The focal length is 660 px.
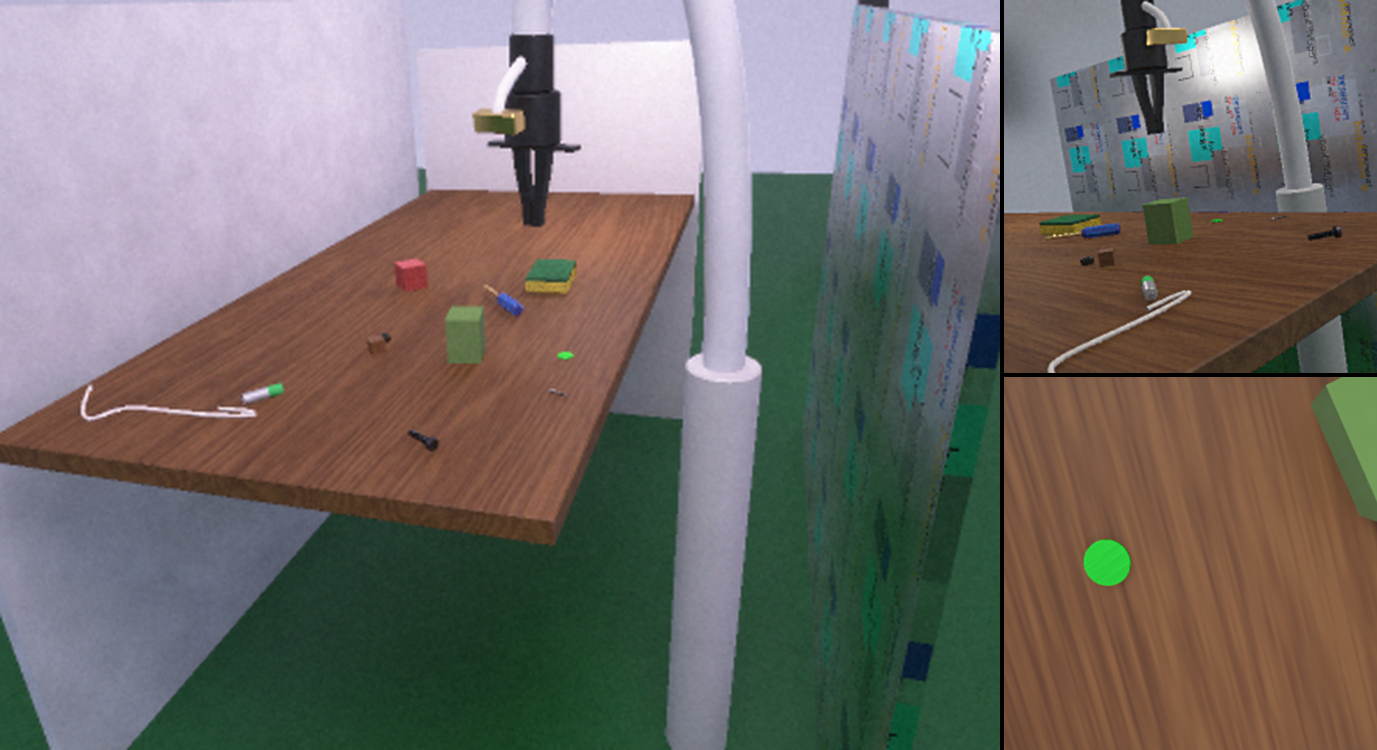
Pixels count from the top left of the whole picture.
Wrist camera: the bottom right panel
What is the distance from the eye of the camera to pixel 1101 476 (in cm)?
29.4

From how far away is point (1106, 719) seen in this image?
0.308m

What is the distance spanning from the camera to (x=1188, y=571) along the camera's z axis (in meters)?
0.295

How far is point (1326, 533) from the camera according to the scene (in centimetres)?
28.7

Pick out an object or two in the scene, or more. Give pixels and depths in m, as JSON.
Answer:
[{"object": "coin", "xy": [1107, 562], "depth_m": 0.296}]

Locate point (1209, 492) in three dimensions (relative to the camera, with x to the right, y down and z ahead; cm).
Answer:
(0.9, -3.1, 29.0)

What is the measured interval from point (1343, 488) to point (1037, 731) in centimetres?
17.9

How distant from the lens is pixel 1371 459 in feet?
0.730

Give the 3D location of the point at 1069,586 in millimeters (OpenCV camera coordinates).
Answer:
(-54, 10, 301)

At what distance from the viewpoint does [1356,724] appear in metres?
0.297

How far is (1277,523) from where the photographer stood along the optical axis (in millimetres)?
289

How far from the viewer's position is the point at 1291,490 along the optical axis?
0.286m
